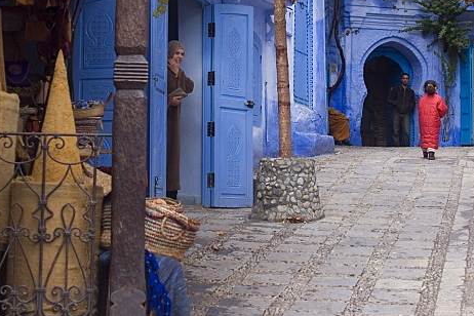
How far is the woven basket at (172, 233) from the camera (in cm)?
479.7
